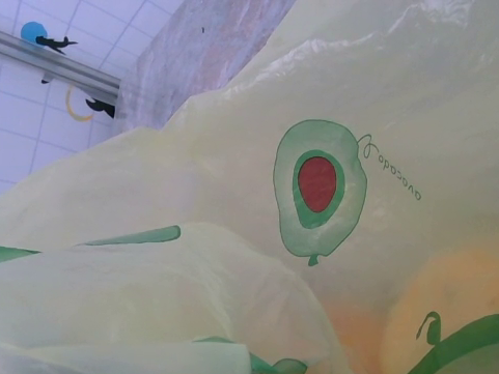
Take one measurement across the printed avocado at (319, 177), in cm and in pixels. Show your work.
True span ≈ 8.3 cm
Edge pixels: (311, 120), (330, 253)
Span in pixels = √((330 - 311)² + (253 - 120)²) = 134 px
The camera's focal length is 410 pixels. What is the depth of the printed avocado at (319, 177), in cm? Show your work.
Distance from the camera = focal length · true span / span in pixels = 410 · 8.3 / 134 = 25.4 cm
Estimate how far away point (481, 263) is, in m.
0.172
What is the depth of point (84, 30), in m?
0.686
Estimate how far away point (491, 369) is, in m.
0.155
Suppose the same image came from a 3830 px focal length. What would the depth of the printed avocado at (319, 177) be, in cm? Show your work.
Distance from the camera = focal length · true span / span in pixels = 3830 · 8.3 / 134 = 237.2 cm
